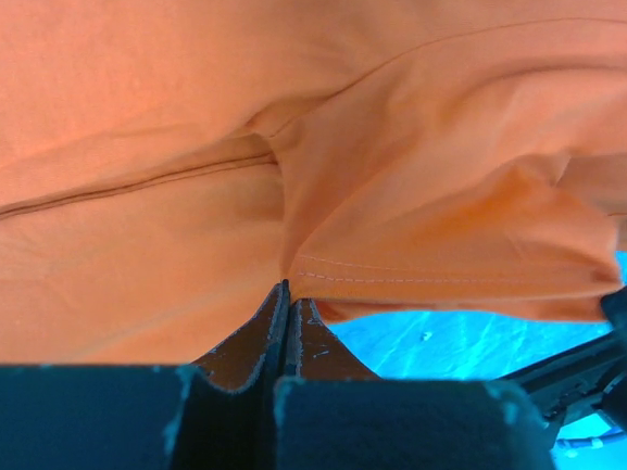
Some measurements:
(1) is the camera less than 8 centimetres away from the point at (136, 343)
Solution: nope
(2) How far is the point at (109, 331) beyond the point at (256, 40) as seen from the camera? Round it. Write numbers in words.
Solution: four centimetres
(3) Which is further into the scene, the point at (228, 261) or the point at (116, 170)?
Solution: the point at (228, 261)
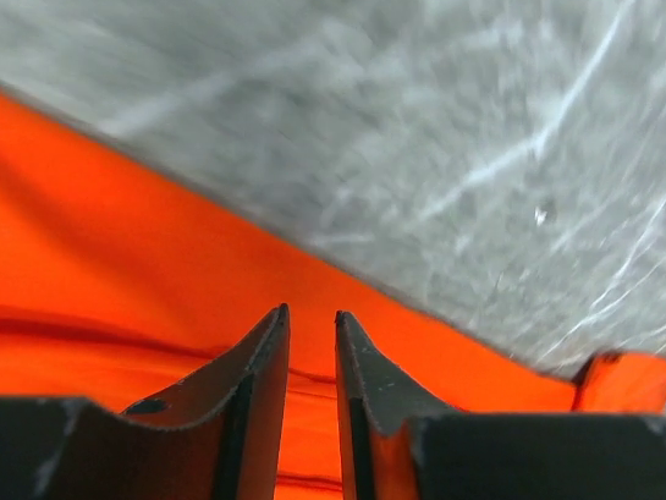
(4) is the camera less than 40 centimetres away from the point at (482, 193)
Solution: yep
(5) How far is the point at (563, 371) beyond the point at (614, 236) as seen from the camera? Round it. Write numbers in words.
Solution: five centimetres
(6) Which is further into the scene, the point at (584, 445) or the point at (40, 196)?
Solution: the point at (40, 196)
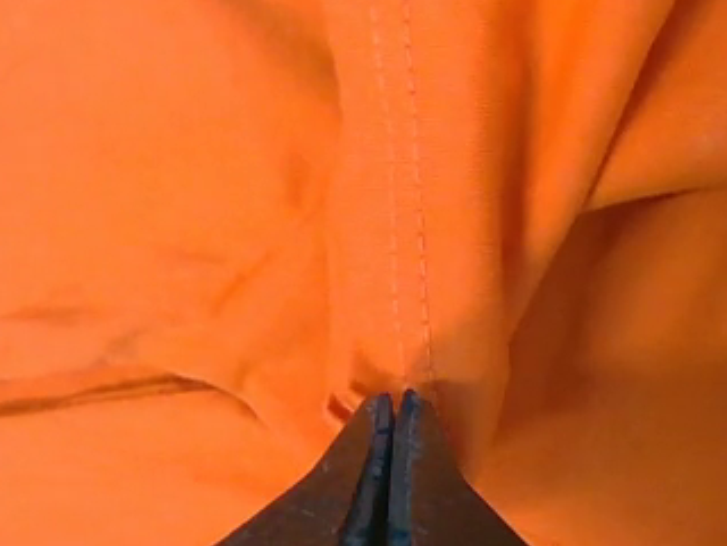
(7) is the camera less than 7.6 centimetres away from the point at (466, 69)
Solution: nope
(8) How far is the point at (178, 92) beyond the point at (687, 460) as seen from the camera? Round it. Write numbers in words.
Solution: three centimetres
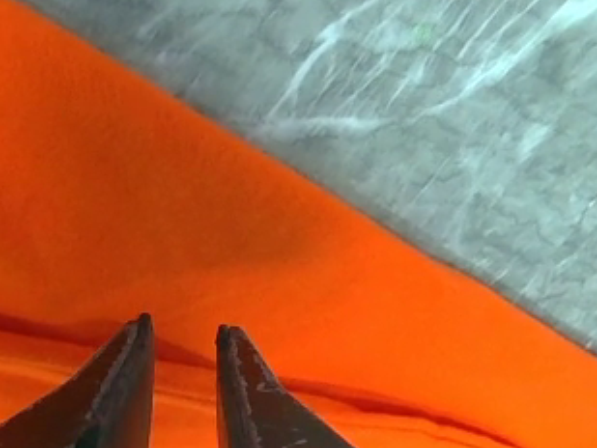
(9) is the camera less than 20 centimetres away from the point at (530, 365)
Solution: nope
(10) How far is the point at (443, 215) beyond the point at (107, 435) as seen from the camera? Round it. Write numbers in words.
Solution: twelve centimetres
